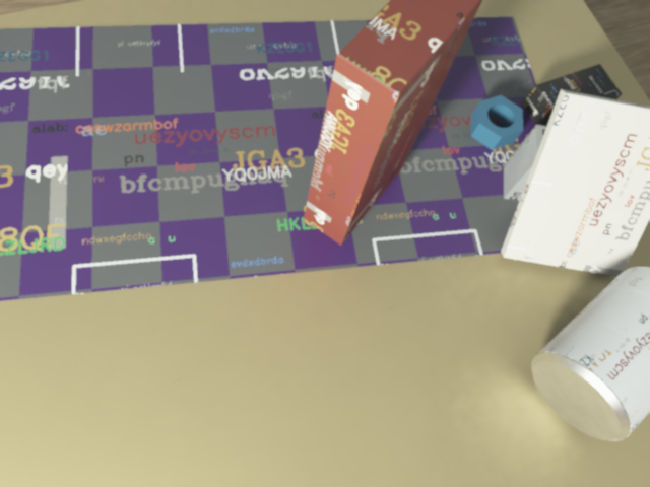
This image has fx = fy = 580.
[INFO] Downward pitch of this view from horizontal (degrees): 66
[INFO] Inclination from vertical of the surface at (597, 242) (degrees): 38
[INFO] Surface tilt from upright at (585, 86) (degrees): 90
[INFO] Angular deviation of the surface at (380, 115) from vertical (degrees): 0
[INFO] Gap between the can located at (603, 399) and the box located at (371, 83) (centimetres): 16
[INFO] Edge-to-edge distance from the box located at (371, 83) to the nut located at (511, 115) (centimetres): 8
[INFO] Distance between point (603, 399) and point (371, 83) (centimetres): 25
